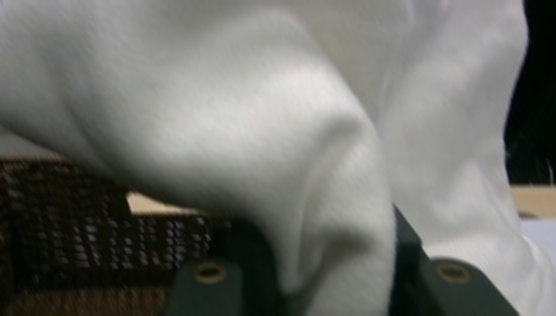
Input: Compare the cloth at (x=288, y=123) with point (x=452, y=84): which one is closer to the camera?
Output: the cloth at (x=288, y=123)
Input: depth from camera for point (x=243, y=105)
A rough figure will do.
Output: 75 mm
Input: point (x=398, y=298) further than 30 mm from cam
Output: yes
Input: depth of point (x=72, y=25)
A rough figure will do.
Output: 71 mm
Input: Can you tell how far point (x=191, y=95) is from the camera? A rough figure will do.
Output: 75 mm
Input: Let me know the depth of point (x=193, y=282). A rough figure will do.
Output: 67 mm
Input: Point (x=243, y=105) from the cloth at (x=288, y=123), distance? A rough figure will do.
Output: 9 mm
